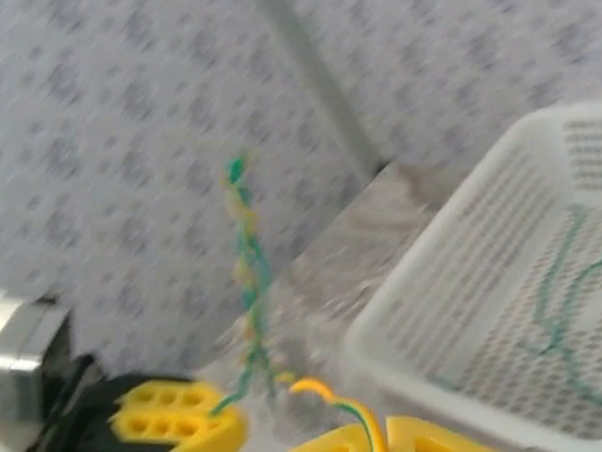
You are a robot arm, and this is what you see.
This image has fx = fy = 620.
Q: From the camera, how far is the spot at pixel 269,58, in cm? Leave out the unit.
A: 90.3
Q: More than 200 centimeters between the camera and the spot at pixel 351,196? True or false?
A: False.
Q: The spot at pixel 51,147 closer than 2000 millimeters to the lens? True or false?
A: True.
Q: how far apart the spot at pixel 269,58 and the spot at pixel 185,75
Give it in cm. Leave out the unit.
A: 13.0
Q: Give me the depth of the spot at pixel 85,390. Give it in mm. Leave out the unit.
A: 343
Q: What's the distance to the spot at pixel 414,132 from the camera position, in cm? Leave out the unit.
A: 88.4
